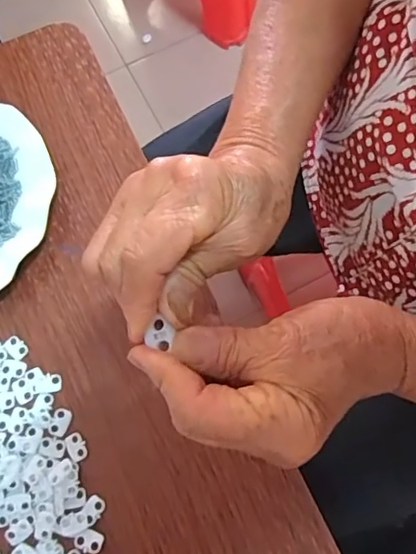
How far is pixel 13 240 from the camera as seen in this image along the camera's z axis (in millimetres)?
412

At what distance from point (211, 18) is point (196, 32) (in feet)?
0.157

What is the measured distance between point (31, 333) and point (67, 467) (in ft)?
0.336

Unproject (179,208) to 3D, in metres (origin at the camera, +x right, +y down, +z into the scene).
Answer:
(-0.012, -0.030, 0.221)

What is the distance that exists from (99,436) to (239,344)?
0.192 metres

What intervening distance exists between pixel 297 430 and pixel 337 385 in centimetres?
2.6

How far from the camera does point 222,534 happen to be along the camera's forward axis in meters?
0.358

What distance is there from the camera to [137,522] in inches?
14.36

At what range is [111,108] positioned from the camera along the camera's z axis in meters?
0.471

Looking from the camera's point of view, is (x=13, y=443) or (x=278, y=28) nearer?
(x=278, y=28)

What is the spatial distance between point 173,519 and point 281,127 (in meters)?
0.265

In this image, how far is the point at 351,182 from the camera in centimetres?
31.8

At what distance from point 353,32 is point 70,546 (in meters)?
0.377

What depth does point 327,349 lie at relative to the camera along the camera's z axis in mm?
223

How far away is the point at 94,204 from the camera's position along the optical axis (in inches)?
17.17

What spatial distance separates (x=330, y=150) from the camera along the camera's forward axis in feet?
1.091

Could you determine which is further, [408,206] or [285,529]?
[285,529]

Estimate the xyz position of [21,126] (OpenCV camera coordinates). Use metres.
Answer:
(-0.156, -0.128, 0.436)

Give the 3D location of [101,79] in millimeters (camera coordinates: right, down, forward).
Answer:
(-98, -186, 477)

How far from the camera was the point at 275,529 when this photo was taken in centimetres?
36.2
